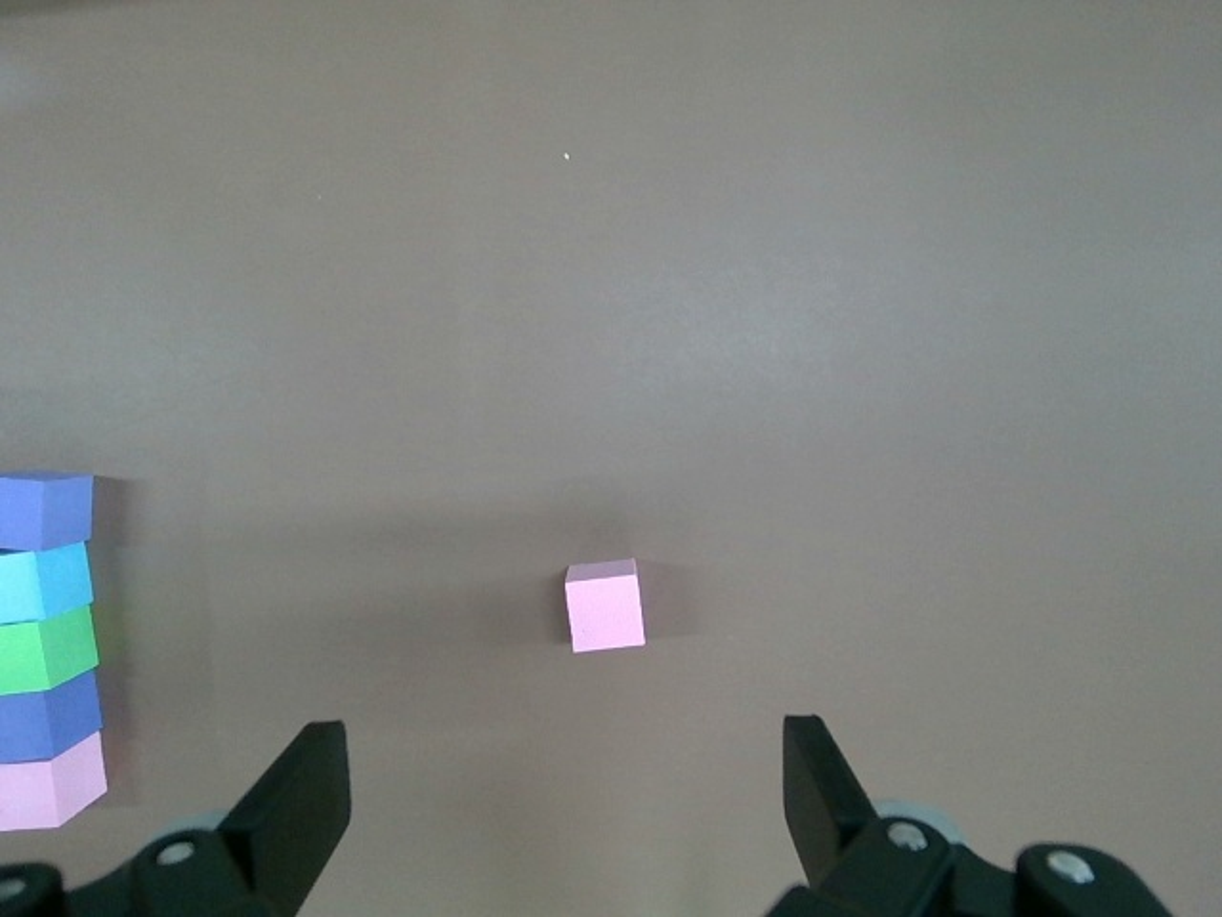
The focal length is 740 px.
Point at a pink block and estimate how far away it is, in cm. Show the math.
Position in the image: (600, 591)
Edge pixels: (570, 609), (640, 601)
Size in pixels = √((640 − 570)² + (609 − 601)²) = 70 px
True size ≈ 5.9 cm
Distance from the camera = focal length × true size / size in pixels = 740 × 5.9 / 70 = 62.4 cm
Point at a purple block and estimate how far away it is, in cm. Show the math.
Position in the image: (44, 505)
Edge pixels: (46, 472), (46, 549)
Size in pixels = 549 − 472 = 77 px
True size ≈ 6.5 cm
Distance from the camera = focal length × true size / size in pixels = 740 × 6.5 / 77 = 62.5 cm
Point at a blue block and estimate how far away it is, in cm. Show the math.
Position in the image: (44, 725)
Edge pixels: (40, 692), (58, 755)
Size in pixels = √((58 − 40)² + (755 − 692)²) = 66 px
True size ≈ 5.9 cm
Distance from the camera = focal length × true size / size in pixels = 740 × 5.9 / 66 = 66.2 cm
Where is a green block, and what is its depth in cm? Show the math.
Position in the image: (44, 654)
Edge pixels: (38, 621), (53, 686)
Size in pixels = √((53 − 38)² + (686 − 621)²) = 67 px
True size ≈ 5.9 cm
Distance from the camera = focal length × true size / size in pixels = 740 × 5.9 / 67 = 65.2 cm
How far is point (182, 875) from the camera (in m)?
0.098
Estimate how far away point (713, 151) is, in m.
0.634
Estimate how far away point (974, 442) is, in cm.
65.1
